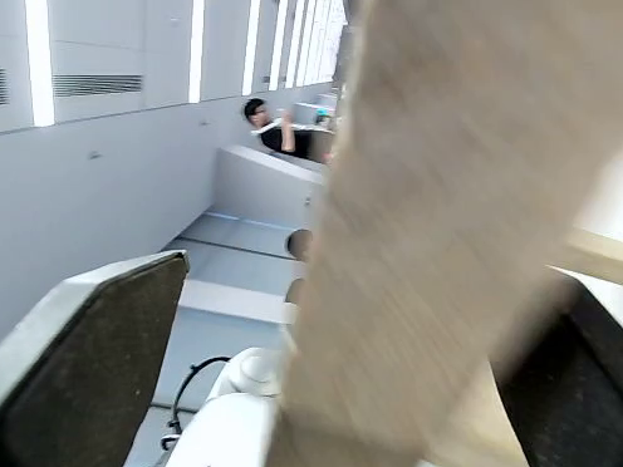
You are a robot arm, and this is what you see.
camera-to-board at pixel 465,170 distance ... 0.056 m
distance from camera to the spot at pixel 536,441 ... 0.066 m
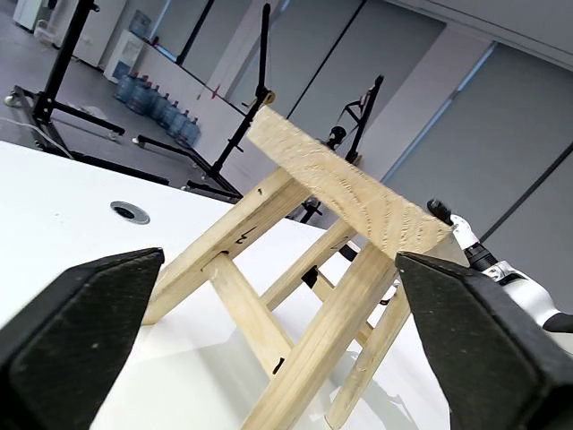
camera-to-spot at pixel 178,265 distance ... 0.219 m
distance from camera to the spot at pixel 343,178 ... 0.171 m
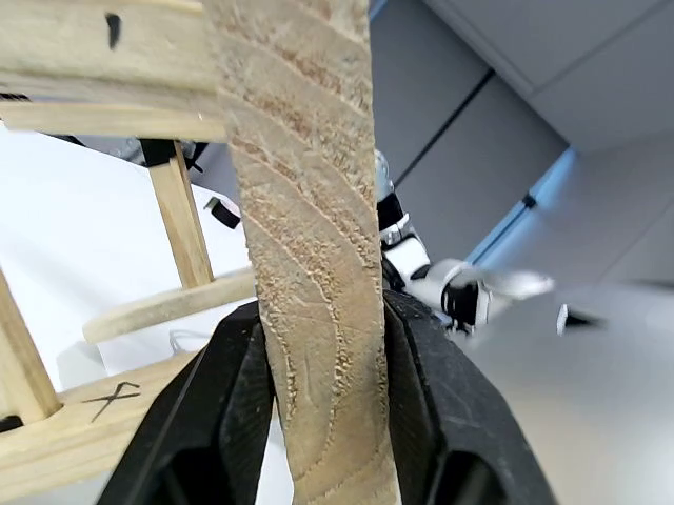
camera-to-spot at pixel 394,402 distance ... 0.076 m
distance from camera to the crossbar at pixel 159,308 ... 0.250 m
